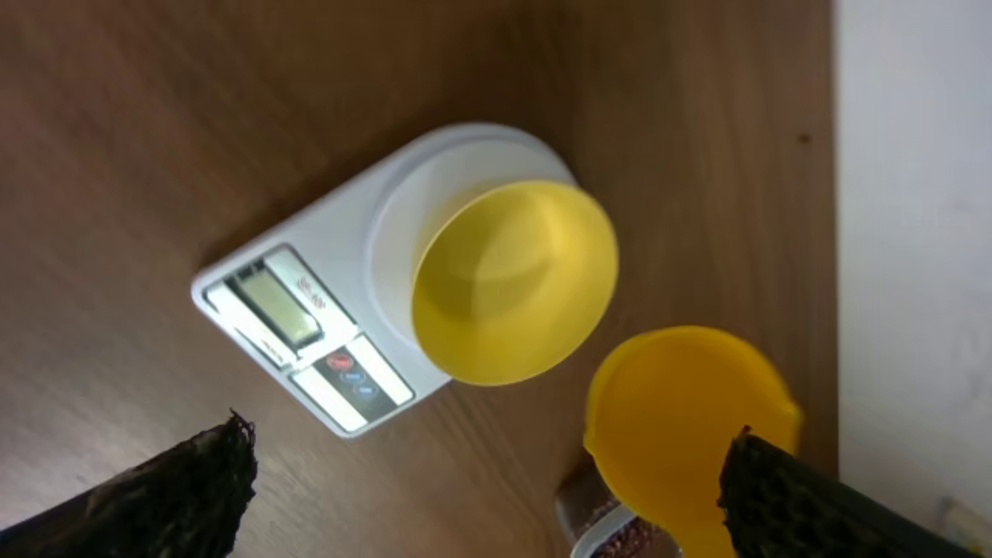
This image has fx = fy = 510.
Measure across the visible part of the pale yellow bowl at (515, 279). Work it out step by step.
Actual size: about 12.0 cm
Opposite edges: (434, 363), (595, 201)
Size in pixels = sqrt((595 - 434)^2 + (363 - 201)^2) = 228 px
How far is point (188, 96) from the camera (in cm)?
24.2
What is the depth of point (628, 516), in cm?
43.2
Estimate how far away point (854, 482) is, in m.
0.76
